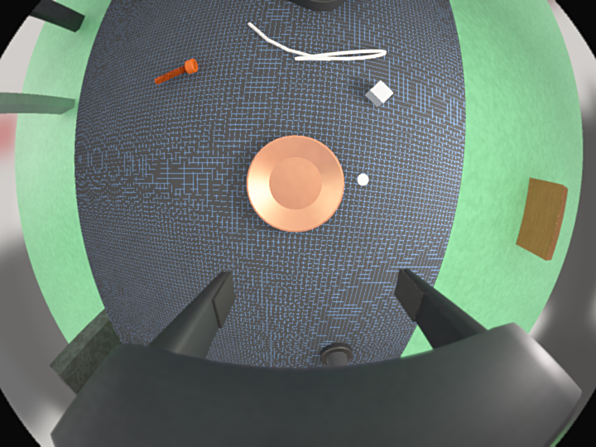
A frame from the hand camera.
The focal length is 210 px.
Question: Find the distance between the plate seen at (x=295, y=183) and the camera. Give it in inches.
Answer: roughly 15 in

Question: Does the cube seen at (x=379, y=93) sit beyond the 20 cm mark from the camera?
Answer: yes

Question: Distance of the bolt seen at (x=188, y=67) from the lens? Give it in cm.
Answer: roughly 29 cm

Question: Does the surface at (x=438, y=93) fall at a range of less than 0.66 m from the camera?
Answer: yes

